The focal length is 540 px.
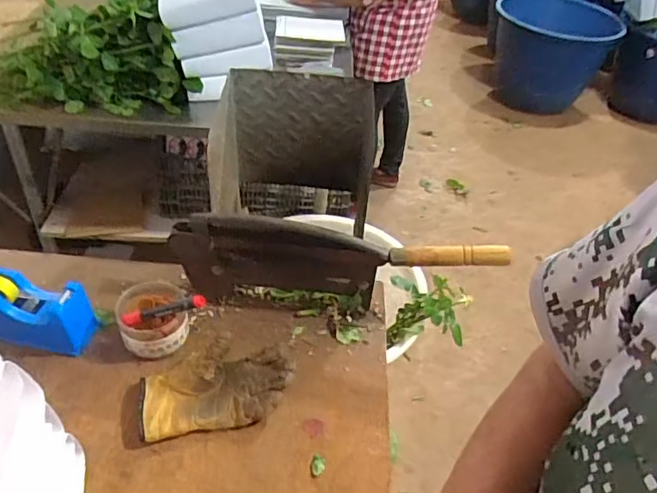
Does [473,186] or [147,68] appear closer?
[147,68]

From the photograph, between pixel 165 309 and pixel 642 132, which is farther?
pixel 642 132

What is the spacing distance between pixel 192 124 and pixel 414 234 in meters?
1.043

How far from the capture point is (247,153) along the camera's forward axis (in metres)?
1.047

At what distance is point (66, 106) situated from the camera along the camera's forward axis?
1.242 m

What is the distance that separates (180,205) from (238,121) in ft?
2.027

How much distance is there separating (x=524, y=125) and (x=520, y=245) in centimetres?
75.1

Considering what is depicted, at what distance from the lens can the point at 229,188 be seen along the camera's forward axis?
110.4 cm

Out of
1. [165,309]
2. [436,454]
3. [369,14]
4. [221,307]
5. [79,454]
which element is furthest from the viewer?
[369,14]

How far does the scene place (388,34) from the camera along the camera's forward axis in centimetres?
166.3

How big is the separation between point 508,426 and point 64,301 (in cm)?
60.8

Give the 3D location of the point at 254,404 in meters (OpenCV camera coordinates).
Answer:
(-0.100, 0.214, 0.736)

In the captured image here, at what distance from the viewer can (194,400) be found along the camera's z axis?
0.733m

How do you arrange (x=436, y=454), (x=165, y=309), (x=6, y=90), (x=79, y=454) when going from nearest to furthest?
(x=79, y=454), (x=165, y=309), (x=6, y=90), (x=436, y=454)

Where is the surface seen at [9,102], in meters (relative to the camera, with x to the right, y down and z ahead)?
(-0.727, -0.328, 1.250)

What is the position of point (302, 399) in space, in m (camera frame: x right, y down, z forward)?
(-0.036, 0.216, 0.767)

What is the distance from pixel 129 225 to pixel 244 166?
64.0cm

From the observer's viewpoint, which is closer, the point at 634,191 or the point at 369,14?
the point at 369,14

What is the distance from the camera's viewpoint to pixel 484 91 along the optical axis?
2.751m

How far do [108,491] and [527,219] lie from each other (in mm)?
1842

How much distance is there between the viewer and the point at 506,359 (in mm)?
1650

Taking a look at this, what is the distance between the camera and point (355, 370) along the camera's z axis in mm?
811

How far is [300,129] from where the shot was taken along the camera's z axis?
1.022 metres
